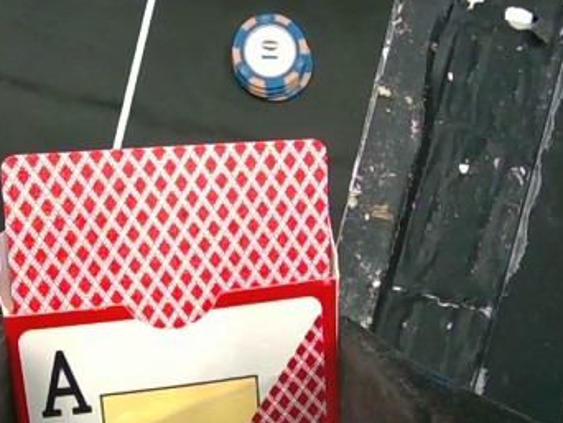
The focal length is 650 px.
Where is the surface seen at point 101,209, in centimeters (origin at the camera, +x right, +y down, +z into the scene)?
(-3.4, 0.0, 12.0)

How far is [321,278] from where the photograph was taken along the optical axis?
131mm

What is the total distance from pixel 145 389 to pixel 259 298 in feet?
0.094

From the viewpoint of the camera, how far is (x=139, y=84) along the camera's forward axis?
35.1 centimetres

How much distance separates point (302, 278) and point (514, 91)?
304mm

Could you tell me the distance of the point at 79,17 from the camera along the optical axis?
13.61 inches

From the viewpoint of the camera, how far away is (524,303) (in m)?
0.389

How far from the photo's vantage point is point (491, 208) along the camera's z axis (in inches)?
15.32

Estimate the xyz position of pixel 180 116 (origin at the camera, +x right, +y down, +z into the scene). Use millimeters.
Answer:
(-56, -52, 354)

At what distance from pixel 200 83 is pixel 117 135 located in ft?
0.176

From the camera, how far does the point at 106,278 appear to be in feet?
0.394

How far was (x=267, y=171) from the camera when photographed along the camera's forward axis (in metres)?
0.128

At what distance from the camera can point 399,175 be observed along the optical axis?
38.2 cm

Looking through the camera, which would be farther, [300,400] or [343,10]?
[343,10]

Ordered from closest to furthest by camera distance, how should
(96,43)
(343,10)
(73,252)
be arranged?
(73,252), (96,43), (343,10)

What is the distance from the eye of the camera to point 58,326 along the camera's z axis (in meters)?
0.118

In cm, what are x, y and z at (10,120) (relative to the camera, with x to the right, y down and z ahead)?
(-14.7, -5.0, 33.7)

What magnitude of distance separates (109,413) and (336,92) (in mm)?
279

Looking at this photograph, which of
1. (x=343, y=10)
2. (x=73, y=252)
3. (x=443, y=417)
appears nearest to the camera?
(x=443, y=417)

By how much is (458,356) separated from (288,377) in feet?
0.905

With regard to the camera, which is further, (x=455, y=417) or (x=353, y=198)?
(x=353, y=198)

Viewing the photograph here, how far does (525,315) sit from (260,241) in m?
0.303
